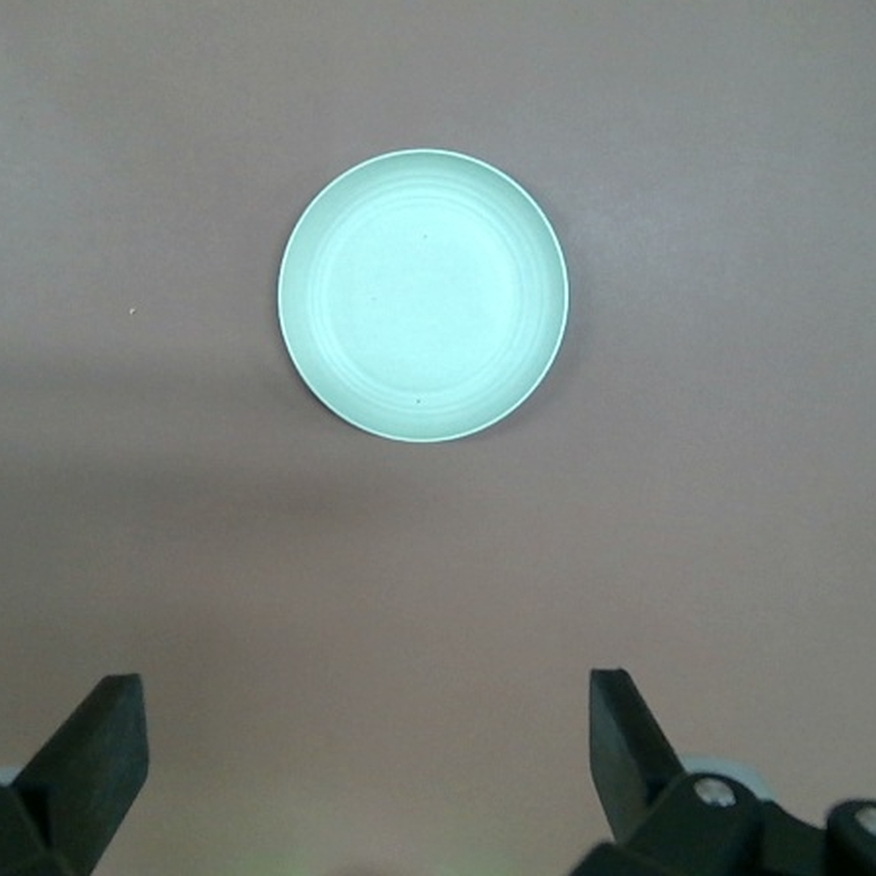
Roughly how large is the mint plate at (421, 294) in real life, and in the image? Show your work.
Physical size ~ 22.8 cm
Edge pixels: (422, 150), (422, 442)
Size in the image = 442 - 150 = 292 px
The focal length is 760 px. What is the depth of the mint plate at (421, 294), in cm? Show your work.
Depth = focal length * physical size / size in the image = 760 * 22.8 / 292 = 59.3 cm
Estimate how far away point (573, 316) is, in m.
0.607
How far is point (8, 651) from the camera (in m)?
0.660
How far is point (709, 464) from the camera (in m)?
0.622
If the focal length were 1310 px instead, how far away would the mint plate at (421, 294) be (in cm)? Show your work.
Depth = focal length * physical size / size in the image = 1310 * 22.8 / 292 = 102.3 cm
